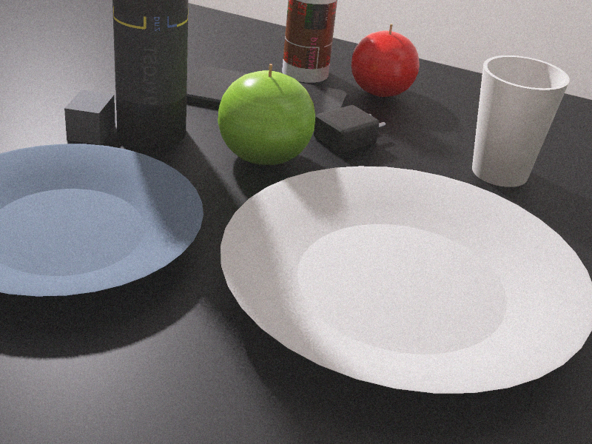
Depth comparison of the block seen at 89,117 and the plate seen at 408,280: the farther is the block.
Depth comparison of the cup seen at 514,116 and the spot at pixel 412,334: the farther is the cup seen at 514,116.
Depth comparison of the spot at pixel 208,81 and the spot at pixel 499,69: the farther is the spot at pixel 208,81.
Depth comparison of the plug seen at 346,129 and the spot at pixel 342,391: the farther is the plug seen at 346,129.
The 3D distance between the plug seen at 346,129 and the plate seen at 408,280 comes to 0.189 m.
